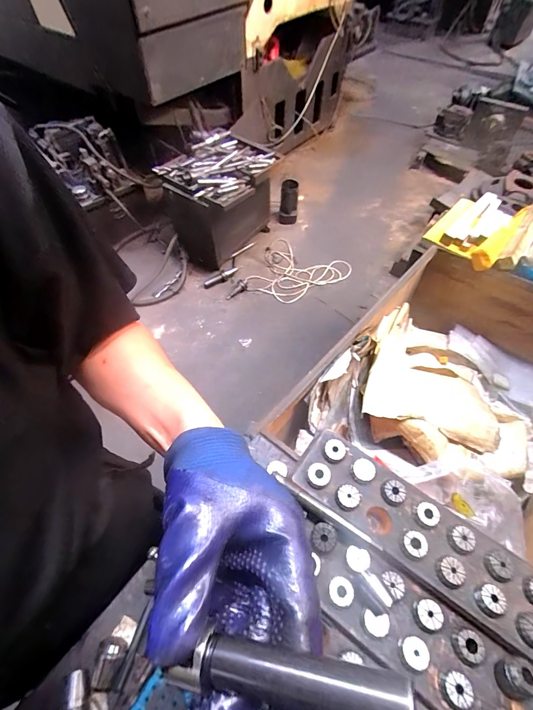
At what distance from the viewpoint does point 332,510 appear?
0.43 m

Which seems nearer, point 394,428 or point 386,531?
point 386,531

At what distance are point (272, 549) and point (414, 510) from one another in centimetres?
31.7

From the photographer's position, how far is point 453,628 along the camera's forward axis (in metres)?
0.38

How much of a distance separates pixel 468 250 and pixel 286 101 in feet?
5.62

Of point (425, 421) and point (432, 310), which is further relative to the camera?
point (432, 310)

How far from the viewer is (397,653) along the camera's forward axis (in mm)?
368

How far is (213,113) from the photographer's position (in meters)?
1.91

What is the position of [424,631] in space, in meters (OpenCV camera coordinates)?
(0.175, 0.307, 0.376)

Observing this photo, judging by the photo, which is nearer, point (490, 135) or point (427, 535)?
point (427, 535)

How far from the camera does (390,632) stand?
38.0 cm

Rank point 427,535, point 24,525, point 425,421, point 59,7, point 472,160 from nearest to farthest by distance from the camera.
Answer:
point 24,525 < point 427,535 < point 425,421 < point 59,7 < point 472,160

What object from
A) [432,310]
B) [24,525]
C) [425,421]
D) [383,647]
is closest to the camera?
[24,525]

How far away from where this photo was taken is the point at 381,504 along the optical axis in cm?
43.8

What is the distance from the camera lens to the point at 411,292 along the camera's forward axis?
45.10 inches

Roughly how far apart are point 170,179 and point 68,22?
0.77m

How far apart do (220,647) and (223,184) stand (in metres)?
1.63

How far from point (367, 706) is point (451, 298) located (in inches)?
45.41

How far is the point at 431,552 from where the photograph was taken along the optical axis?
40.8 cm

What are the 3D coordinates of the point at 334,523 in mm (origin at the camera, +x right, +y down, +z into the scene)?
(84, 209, 420)

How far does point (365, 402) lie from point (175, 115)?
1.91m

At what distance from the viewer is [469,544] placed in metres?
0.41

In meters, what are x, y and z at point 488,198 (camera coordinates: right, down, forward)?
(0.715, -0.505, 1.093)
